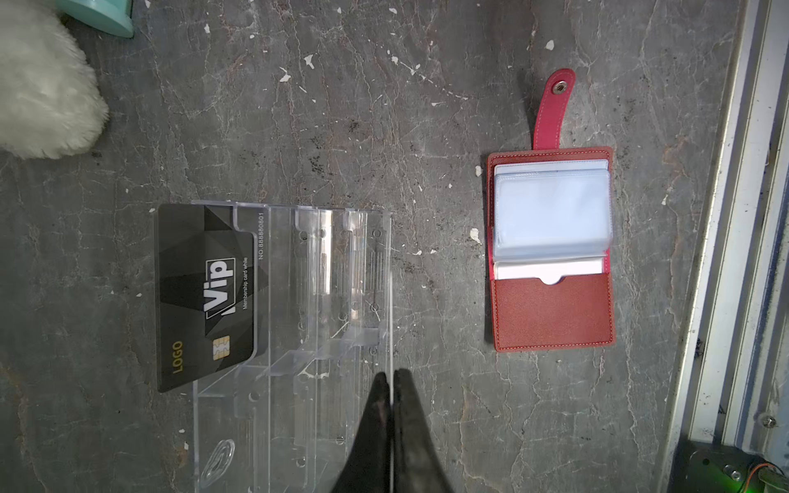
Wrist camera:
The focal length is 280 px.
The real-world length of the dark Vip card comes to approximately 86 mm.
Between the red cover and the dark Vip card, the one that comes first in depth is the dark Vip card.
